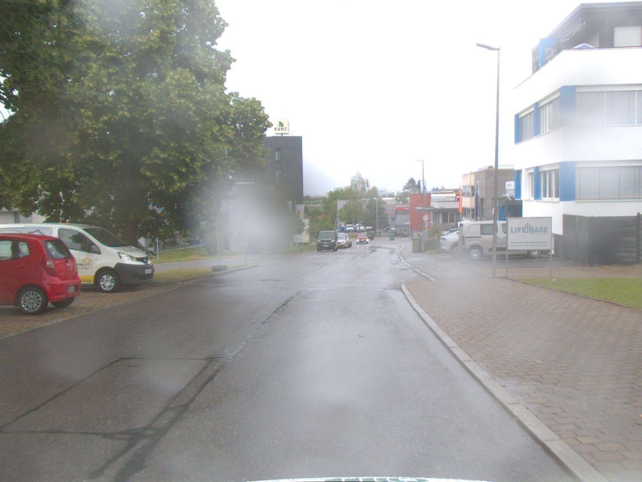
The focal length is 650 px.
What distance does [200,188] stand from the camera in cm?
1938

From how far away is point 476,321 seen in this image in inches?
437

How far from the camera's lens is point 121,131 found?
57.1 feet

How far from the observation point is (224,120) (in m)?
20.8

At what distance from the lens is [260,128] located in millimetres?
22007

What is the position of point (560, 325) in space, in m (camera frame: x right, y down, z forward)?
(3.80, 1.28, 10.17)

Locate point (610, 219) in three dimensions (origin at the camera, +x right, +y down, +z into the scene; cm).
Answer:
(1145, -81, 2526)

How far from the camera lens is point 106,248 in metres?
17.7

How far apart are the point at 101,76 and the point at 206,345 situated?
10.0m

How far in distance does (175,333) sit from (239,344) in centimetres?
158

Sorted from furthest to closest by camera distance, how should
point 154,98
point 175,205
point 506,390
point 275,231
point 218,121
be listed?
point 275,231 → point 175,205 → point 218,121 → point 154,98 → point 506,390

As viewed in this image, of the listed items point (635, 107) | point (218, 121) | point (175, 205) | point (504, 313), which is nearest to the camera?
point (504, 313)

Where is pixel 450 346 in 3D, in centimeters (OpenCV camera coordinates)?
(182, 141, 908)

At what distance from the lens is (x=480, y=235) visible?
3030 centimetres

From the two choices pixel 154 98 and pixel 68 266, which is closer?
pixel 68 266

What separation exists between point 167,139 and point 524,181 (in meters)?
25.4

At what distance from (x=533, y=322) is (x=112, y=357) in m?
6.59

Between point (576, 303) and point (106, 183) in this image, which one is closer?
point (576, 303)

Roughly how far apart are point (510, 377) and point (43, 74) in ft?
26.2

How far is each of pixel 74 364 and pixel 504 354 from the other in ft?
17.3

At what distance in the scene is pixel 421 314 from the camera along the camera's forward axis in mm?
12764

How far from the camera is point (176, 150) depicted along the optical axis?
1729 cm

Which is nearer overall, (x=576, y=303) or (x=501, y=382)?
(x=501, y=382)
